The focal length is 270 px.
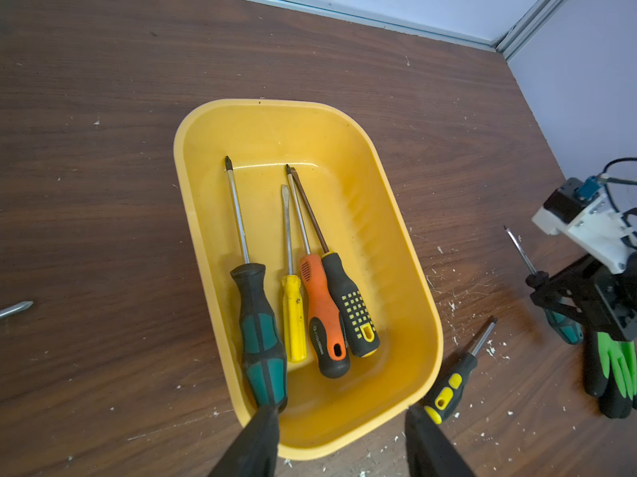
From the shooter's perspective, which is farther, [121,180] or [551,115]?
[551,115]

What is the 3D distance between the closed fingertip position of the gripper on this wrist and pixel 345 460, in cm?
17.2

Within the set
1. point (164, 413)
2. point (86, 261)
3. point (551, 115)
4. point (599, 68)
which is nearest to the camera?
point (164, 413)

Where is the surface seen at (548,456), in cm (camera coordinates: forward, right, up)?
(27.8, 27.1, -23.9)

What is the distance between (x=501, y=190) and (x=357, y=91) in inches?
10.84

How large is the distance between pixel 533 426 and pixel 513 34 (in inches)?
27.93

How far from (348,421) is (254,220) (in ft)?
0.582

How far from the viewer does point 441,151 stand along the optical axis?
0.408 m

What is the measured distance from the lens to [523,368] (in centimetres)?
31.0

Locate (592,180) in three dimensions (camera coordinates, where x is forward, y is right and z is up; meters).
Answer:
(0.253, 0.276, 0.055)

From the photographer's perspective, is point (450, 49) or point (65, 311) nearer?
point (65, 311)

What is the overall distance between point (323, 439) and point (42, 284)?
0.218 meters

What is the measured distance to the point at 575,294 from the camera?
10.42 inches

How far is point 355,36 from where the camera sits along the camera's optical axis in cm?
43.4

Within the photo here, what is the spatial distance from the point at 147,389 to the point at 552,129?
0.777 m

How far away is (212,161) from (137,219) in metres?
0.076

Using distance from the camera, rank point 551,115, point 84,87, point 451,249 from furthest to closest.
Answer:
point 551,115 → point 451,249 → point 84,87

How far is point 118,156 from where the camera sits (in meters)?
0.248

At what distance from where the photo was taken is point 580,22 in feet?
1.632

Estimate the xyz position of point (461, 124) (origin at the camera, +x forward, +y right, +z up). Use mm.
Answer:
(454, 246, 182)

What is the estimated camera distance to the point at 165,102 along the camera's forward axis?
281mm

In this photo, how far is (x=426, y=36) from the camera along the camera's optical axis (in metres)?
0.521

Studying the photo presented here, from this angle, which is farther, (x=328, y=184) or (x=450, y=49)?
(x=450, y=49)

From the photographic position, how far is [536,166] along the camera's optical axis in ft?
1.636

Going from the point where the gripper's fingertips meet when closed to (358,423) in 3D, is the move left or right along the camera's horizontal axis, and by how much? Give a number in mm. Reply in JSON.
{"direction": "right", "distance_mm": 20}

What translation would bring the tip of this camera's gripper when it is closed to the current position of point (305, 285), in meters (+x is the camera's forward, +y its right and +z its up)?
(0.151, -0.018, 0.016)

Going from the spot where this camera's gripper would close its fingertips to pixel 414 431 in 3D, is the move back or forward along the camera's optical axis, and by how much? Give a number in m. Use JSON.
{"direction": "back", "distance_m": 0.017}
